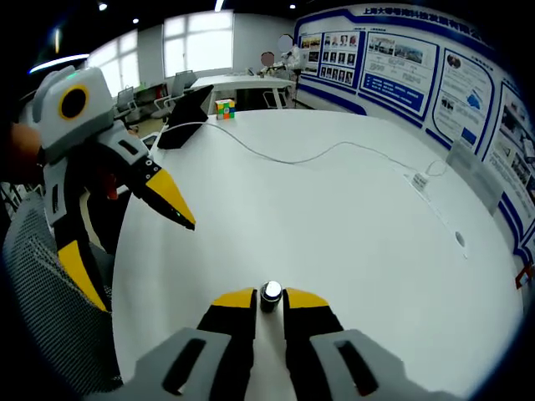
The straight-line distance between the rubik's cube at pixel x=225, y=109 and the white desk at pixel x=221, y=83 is 145 cm.
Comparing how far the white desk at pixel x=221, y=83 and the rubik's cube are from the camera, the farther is the white desk.
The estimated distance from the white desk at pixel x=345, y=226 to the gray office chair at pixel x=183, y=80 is 290 cm.
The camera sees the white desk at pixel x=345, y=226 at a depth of 22 cm.
